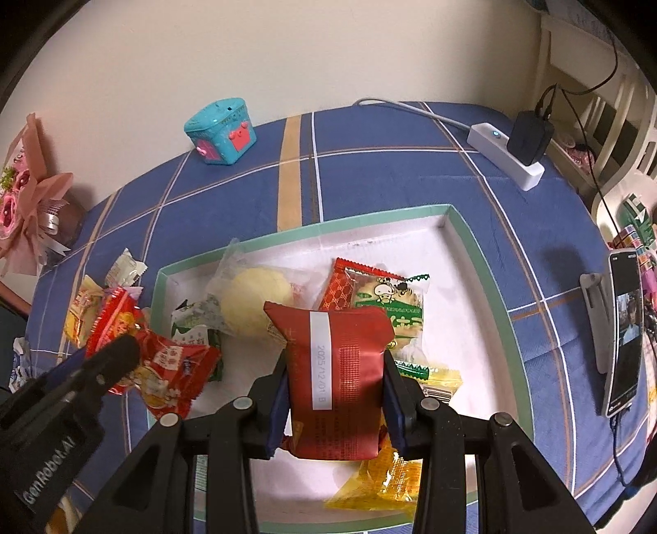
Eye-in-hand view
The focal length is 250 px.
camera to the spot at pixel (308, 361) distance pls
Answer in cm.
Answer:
9.6 cm.
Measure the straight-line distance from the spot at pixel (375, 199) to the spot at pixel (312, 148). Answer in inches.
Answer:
5.0 in.
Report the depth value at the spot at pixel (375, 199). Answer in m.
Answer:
0.246 m.
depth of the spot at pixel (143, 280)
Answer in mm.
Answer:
248 mm.
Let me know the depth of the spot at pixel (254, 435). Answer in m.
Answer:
0.067 m.
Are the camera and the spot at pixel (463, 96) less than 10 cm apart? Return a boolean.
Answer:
False
